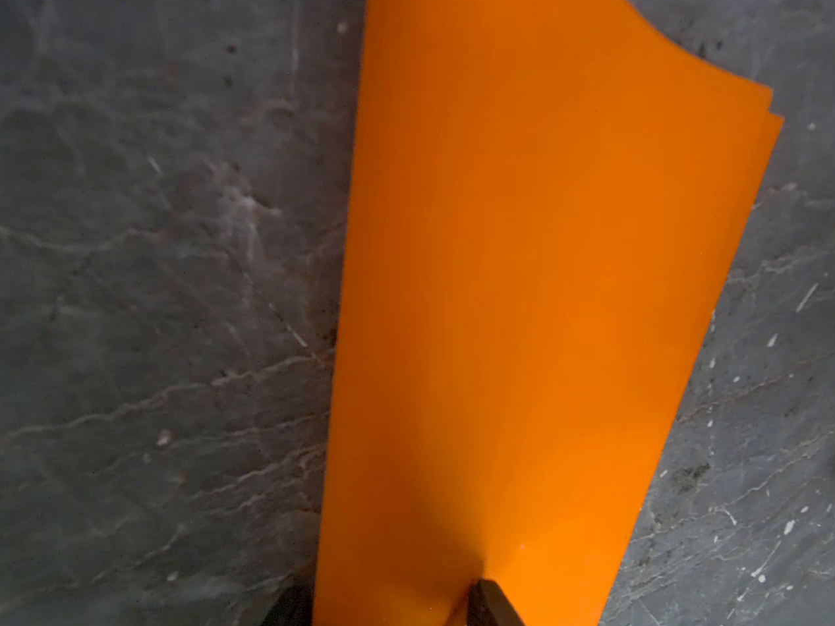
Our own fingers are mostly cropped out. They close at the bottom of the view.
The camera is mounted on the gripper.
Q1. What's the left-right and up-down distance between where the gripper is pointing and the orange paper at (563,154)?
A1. Shift it 1.2 inches to the right and 3.3 inches up.

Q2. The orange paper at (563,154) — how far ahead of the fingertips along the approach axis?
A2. 0.8 inches in the pointing direction.

